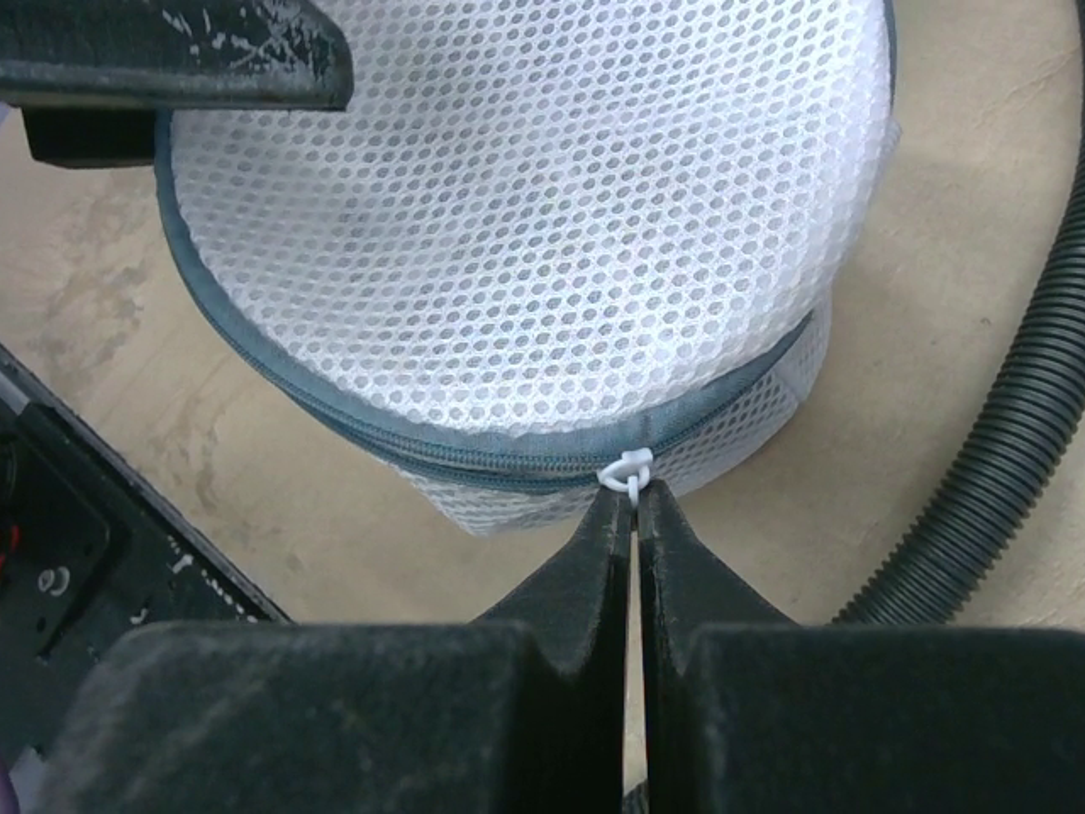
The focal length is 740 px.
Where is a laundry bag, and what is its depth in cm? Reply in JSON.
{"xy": [511, 258], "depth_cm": 15.0}
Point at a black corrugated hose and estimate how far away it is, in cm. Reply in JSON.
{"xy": [921, 585], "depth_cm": 20.1}
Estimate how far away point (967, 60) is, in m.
0.26
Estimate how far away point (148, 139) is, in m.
0.18
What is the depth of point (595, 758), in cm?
5.6
